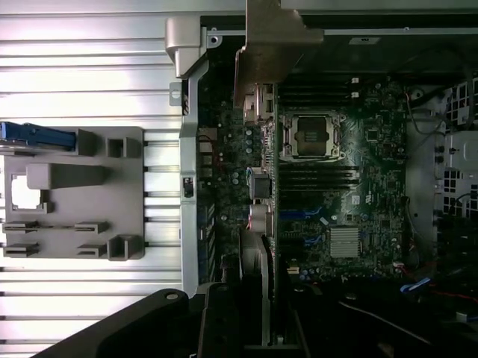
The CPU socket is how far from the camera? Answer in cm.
Close to 43.2 centimetres.
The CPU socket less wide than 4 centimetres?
no
